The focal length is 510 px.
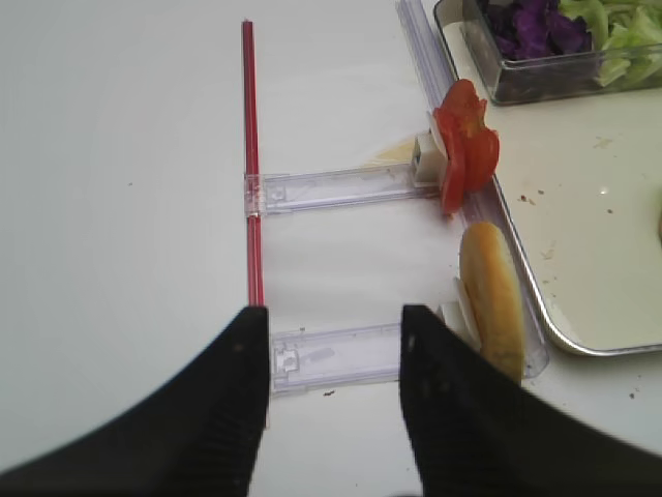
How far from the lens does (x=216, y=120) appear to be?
1.487 ft

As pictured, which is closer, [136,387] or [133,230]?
[136,387]

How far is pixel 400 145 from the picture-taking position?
429mm

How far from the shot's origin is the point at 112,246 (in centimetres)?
38.5

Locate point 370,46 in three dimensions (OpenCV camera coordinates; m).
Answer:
(0.038, -0.176, 0.501)

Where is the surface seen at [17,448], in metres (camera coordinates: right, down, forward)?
(-0.191, 0.136, 0.309)

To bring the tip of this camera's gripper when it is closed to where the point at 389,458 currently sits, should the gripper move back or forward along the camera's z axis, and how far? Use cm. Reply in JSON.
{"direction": "forward", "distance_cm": 17.7}

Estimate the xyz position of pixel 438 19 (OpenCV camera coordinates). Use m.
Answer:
(0.101, -0.197, 0.489)

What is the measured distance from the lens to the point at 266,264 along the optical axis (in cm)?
37.1

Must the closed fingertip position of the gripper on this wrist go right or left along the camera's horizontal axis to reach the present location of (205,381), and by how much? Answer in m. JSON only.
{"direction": "left", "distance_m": 0.022}

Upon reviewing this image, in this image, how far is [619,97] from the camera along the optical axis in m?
0.446

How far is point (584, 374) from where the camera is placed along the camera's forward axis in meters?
0.320

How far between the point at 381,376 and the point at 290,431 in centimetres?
6.5

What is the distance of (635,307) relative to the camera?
0.341 m

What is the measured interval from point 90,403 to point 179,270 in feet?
0.332

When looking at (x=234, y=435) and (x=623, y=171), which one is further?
(x=623, y=171)

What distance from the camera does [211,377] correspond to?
0.084 meters

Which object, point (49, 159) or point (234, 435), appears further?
point (49, 159)

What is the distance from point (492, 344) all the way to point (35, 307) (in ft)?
1.011

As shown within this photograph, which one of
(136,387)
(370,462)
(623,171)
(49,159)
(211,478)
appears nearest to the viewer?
(211,478)

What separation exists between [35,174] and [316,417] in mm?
309

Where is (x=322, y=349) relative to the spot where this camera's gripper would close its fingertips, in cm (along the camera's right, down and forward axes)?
(-0.8, 5.4, 21.3)

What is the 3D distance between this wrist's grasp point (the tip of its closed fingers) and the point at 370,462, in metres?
0.209

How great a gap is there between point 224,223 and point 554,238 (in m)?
0.247

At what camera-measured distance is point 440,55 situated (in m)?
0.490

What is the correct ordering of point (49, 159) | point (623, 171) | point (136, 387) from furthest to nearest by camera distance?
1. point (49, 159)
2. point (623, 171)
3. point (136, 387)

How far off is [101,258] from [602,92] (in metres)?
0.436
